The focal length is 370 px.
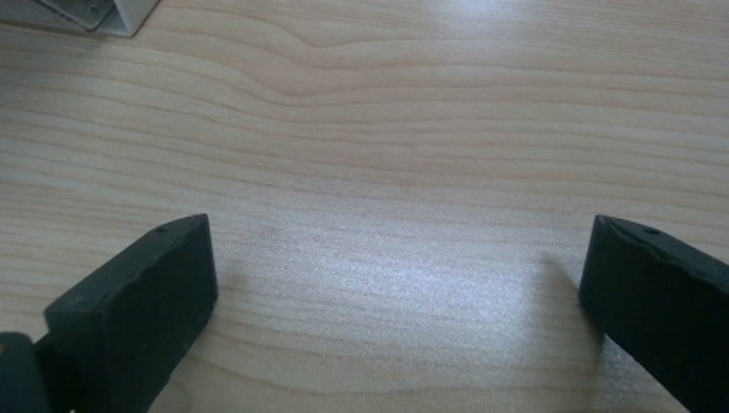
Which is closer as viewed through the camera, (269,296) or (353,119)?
(269,296)

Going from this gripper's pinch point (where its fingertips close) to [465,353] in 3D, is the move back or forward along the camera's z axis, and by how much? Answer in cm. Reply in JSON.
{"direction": "back", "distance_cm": 2.1}

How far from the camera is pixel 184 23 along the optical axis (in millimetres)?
144

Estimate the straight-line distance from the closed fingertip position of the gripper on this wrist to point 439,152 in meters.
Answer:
0.030

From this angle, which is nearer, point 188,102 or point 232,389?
point 232,389

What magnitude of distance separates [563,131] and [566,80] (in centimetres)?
2.3

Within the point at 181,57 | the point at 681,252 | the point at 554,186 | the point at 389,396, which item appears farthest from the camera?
the point at 181,57

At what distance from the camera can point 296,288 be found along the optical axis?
0.099 meters

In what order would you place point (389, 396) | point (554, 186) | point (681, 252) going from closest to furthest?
point (681, 252), point (389, 396), point (554, 186)

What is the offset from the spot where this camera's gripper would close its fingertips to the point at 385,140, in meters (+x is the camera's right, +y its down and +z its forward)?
(-0.002, -0.030, 0.007)

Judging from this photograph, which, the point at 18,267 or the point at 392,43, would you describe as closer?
the point at 18,267

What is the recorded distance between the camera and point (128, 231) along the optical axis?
10.6 cm

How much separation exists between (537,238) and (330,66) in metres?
0.090

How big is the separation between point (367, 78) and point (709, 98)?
0.118 meters

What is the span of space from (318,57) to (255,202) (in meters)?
0.061

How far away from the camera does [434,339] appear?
0.093 meters

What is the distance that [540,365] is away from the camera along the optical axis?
3.56 inches

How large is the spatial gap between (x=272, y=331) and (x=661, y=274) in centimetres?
8.3

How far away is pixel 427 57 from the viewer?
0.446 feet

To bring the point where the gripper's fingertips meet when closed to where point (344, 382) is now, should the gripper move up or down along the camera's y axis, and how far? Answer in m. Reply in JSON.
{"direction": "down", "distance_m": 0.034}

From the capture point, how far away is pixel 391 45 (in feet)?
0.455

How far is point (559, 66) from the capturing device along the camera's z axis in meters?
0.134

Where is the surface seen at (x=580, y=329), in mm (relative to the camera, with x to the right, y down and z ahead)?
(55, 31, 94)

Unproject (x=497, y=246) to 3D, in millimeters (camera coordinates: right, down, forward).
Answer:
(38, 11, 104)

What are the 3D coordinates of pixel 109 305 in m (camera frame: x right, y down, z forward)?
(-0.038, 0.014, 0.055)

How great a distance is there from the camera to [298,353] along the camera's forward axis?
3.60 inches

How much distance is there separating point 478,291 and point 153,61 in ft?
0.446
